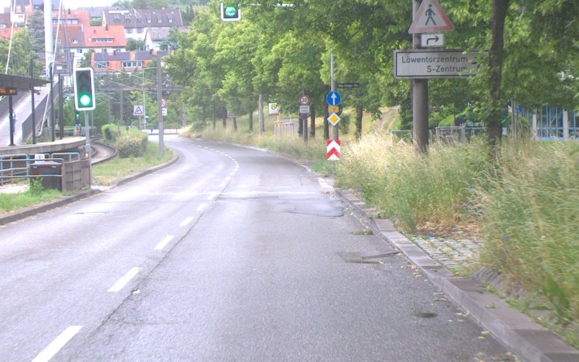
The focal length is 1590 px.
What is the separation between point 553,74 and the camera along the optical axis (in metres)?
34.2

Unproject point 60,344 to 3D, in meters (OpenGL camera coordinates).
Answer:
(-1.71, -1.21, -11.84)

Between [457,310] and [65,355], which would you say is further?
[457,310]

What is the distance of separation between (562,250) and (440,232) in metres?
11.6

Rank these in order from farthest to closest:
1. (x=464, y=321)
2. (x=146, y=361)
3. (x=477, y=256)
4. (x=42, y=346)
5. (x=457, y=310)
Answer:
(x=477, y=256)
(x=457, y=310)
(x=464, y=321)
(x=42, y=346)
(x=146, y=361)

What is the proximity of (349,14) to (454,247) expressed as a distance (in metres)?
15.6

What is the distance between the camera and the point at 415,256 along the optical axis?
811 inches

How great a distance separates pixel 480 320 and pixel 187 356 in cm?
337

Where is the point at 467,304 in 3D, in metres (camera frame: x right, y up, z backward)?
(1.62, -1.12, -14.43)

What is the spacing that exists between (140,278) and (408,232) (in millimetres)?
8053

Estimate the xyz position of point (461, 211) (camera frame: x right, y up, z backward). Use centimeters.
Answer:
(263, -46, -2428)

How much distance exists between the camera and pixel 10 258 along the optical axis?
20292mm

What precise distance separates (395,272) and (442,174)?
723cm

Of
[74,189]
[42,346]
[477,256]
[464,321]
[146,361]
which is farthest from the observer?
[74,189]

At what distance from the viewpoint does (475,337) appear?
12323 millimetres

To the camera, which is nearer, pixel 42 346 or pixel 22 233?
pixel 42 346

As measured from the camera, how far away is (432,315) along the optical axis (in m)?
13.9

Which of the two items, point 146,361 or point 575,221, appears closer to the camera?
point 146,361

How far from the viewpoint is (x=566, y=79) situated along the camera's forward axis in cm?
3572

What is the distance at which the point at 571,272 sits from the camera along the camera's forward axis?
37.9 ft

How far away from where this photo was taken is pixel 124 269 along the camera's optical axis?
1860cm

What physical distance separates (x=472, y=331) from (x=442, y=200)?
12.4 meters

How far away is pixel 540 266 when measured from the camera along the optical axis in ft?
42.6
